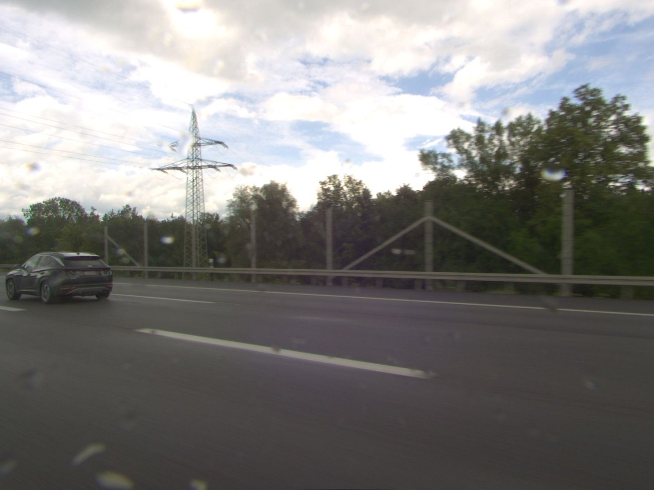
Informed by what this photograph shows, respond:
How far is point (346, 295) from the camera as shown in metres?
14.8

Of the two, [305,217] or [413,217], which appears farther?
[305,217]

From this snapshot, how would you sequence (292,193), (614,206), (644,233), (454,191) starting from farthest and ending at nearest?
1. (292,193)
2. (454,191)
3. (614,206)
4. (644,233)

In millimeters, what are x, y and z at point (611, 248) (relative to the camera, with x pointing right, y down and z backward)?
(23704, 250, -32427)

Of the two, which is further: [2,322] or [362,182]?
[362,182]

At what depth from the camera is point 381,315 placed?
9.99 meters

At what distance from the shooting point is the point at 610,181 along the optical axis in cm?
3591

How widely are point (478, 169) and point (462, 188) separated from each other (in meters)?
6.02

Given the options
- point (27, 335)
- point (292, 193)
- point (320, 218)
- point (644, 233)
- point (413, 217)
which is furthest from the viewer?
point (292, 193)

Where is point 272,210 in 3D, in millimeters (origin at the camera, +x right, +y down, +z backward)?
(-7048, -4390, -53135)

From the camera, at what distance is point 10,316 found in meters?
10.3

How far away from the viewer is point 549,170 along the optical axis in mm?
34950

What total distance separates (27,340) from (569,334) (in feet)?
32.3

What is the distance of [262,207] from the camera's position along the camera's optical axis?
53.7 meters

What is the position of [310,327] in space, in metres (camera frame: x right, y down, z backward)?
(-0.33, 1.66, -8.41)

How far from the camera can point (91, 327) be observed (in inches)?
341

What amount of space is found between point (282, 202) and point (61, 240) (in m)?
53.5

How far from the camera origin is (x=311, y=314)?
10065mm

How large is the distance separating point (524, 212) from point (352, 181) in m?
22.5

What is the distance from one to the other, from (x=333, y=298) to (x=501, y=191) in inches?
1290

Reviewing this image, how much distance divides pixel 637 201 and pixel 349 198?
35501mm

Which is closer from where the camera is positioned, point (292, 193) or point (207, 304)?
point (207, 304)

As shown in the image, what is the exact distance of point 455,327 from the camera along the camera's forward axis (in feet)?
27.1
